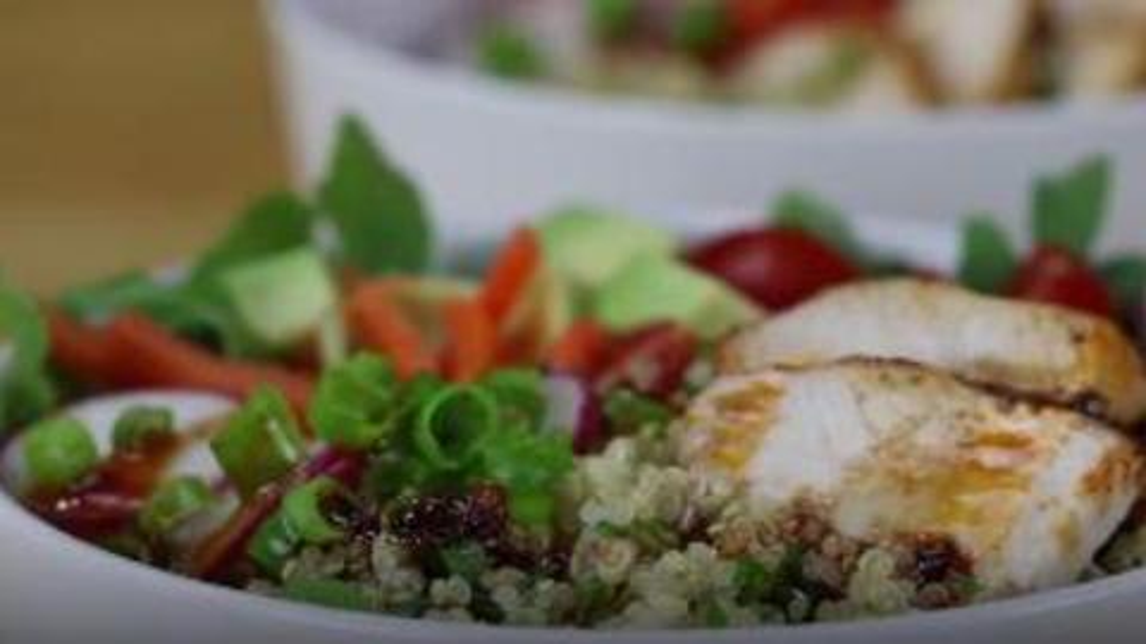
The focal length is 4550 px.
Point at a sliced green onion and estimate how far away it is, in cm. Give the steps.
Location: (259, 442)
Endpoints: (237, 487), (280, 394)
Size in the image = √((280 − 237)² + (487 − 394)²) = 102 px
True size ≈ 1.6 cm
Depth = focal length × true size ÷ size in the image = 4550 × 1.6 ÷ 102 = 71.4 cm
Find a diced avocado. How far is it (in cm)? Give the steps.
Location: (672, 299)
Endpoints: (600, 292), (758, 311)
Size in the image = √((758 − 600)² + (311 − 292)²) = 159 px
True size ≈ 2.7 cm
Depth = focal length × true size ÷ size in the image = 4550 × 2.7 ÷ 159 = 77.3 cm
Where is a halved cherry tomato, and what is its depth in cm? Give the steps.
Location: (774, 265)
Endpoints: (688, 256), (858, 273)
Size in the image = √((858 − 688)² + (273 − 256)²) = 171 px
True size ≈ 3.0 cm
Depth = focal length × true size ÷ size in the image = 4550 × 3.0 ÷ 171 = 79.8 cm
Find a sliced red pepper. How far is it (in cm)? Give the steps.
Location: (192, 366)
Endpoints: (111, 344), (311, 392)
Size in the image = √((311 − 111)² + (392 − 344)²) = 206 px
True size ≈ 3.5 cm
Depth = focal length × true size ÷ size in the image = 4550 × 3.5 ÷ 206 = 77.3 cm
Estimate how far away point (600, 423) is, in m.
0.71
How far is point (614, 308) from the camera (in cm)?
78.4
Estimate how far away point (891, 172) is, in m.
0.89
